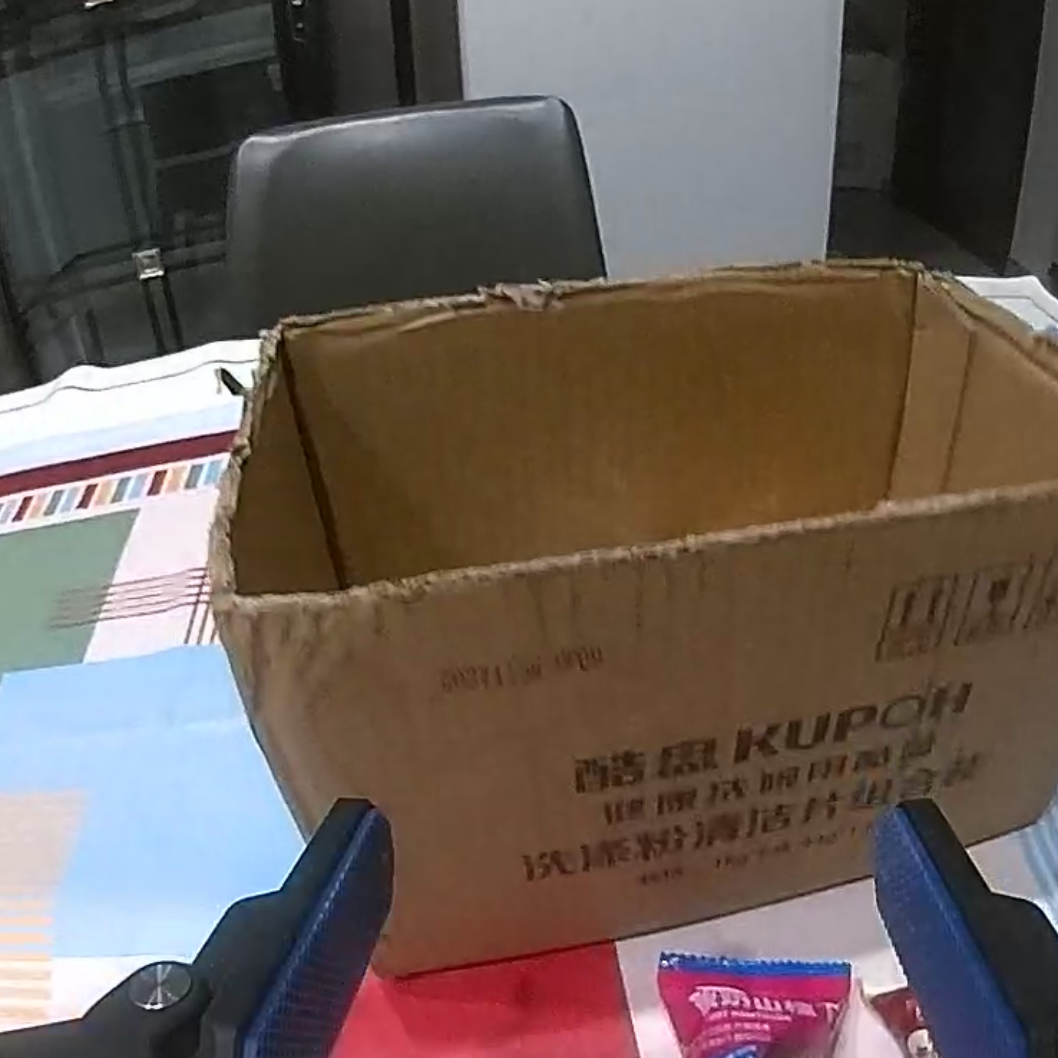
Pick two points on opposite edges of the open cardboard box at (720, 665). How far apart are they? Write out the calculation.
Physical size ≈ 20.2 cm
Edges: (663, 278), (756, 906)
Size in the image = √((756 - 663)² + (906 - 278)²) = 635 px
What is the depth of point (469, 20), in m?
1.06
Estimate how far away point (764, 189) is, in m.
1.32
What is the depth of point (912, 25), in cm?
282.9
